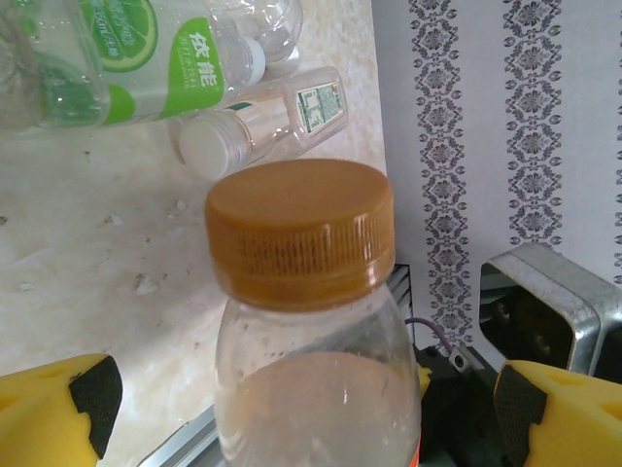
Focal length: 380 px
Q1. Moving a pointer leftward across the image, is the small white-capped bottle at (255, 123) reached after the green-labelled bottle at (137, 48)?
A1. no

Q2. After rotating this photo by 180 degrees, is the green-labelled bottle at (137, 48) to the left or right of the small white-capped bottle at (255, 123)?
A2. right

